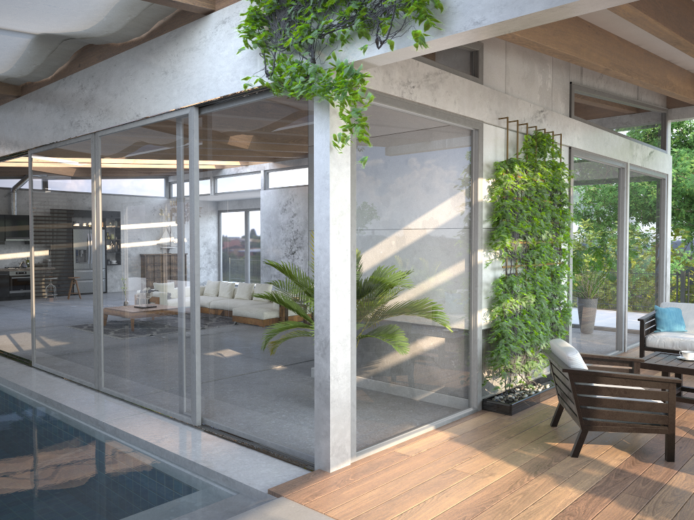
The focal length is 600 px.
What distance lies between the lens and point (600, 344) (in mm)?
7895

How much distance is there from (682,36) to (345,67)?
3.39 meters

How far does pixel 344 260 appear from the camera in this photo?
4117 mm

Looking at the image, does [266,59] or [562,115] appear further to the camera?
[562,115]

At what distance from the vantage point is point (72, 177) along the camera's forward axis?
263 inches

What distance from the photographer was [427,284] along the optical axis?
16.3ft

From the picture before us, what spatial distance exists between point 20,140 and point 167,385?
4.29 metres

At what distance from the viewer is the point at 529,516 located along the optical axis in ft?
11.2

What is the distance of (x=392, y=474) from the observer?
403cm

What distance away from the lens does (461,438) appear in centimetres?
476

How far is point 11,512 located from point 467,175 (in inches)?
167

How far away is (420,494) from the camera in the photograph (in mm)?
3709

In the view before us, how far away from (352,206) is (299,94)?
86 centimetres

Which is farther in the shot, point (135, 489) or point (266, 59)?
point (266, 59)

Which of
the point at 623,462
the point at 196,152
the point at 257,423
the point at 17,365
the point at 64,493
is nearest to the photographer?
the point at 64,493

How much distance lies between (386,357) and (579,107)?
4457 mm

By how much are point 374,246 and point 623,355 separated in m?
5.39

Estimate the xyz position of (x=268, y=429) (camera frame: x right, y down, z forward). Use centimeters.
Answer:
(-60, 131, 463)

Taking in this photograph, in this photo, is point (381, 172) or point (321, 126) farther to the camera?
point (381, 172)

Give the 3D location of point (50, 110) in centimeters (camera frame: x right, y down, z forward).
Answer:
(-346, -174, 702)

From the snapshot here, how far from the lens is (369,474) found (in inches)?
158

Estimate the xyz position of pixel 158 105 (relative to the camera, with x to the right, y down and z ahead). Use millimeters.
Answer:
(-1691, -1393, 5405)

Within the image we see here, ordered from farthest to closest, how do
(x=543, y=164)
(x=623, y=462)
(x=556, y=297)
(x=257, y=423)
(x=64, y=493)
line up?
(x=556, y=297), (x=543, y=164), (x=257, y=423), (x=623, y=462), (x=64, y=493)
